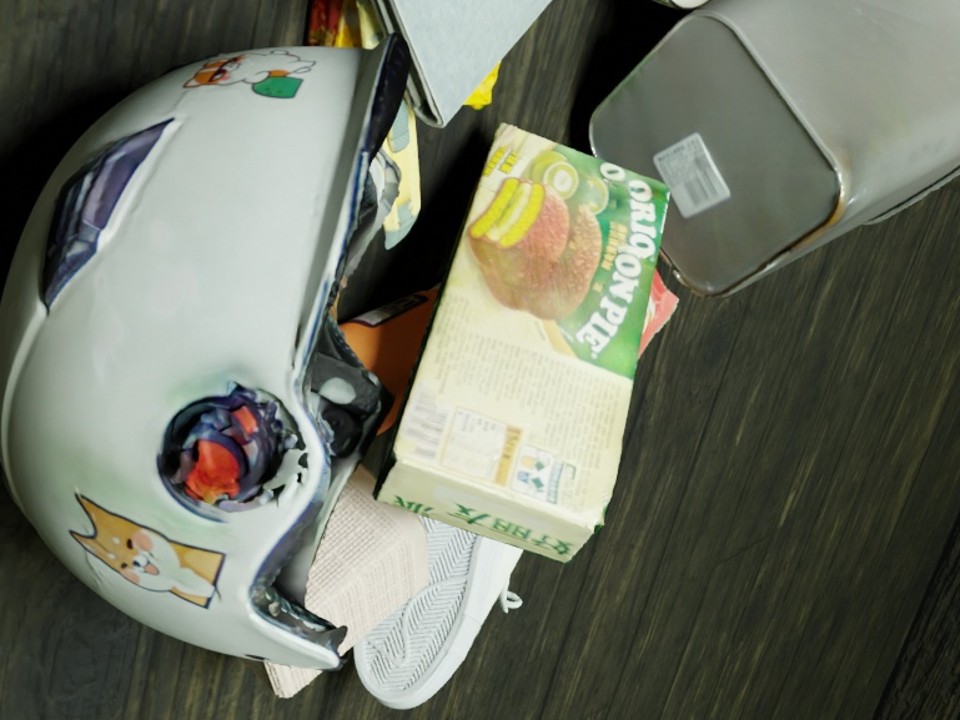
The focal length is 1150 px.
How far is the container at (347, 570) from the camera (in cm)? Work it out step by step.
Edges: (374, 477), (276, 697)
Physical span: about 14.0 cm
Span in pixels = sqrt((374 - 276)^2 + (697 - 477)^2) = 241 px
Distance = focal length * physical span / span in pixels = 1150 * 14.0 / 241 = 66.8 cm
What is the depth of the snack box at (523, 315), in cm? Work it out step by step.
Edges: (600, 160), (481, 534)
Physical span: about 22.2 cm
Span in pixels = sqrt((600 - 481)^2 + (534 - 160)^2) = 392 px
Distance = focal length * physical span / span in pixels = 1150 * 22.2 / 392 = 65.1 cm
